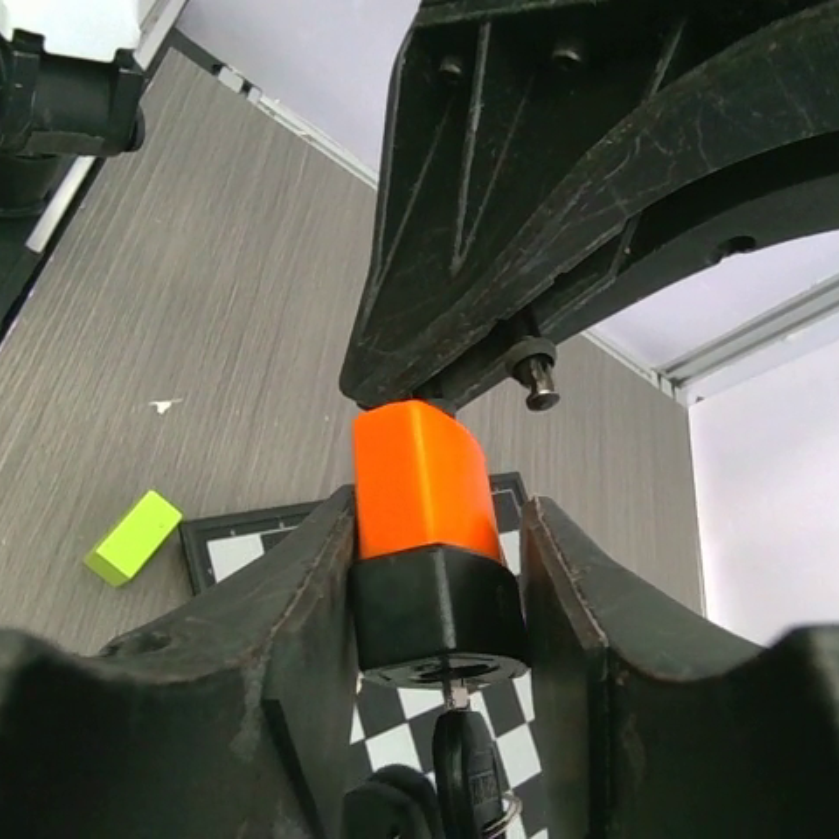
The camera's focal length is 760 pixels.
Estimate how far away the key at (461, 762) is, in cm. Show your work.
Physical span ≈ 1.1 cm
Opposite edges: (433, 768), (499, 756)
Span in the image = √((499 - 433)² + (768 - 756)²) = 67 px
Depth = focal length × physical span / span in the image = 760 × 1.1 / 67 = 12.5 cm
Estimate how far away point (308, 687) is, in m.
0.09
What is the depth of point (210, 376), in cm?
53.1
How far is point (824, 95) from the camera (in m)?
0.11
